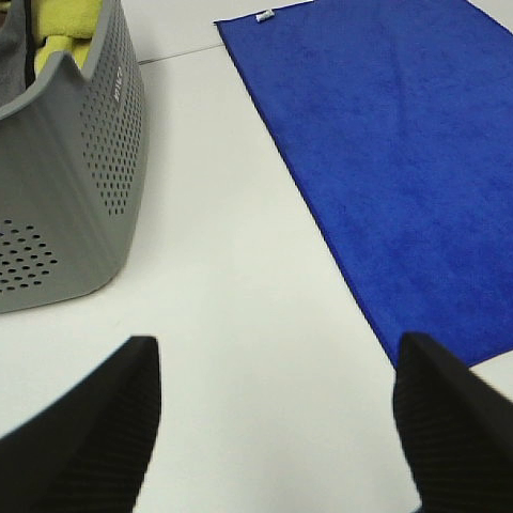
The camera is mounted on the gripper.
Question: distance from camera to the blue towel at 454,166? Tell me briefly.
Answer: The camera sees the blue towel at 454,166 at a depth of 515 millimeters.

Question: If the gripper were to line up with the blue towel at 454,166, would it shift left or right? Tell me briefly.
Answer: The blue towel at 454,166 lies to the gripper's right.

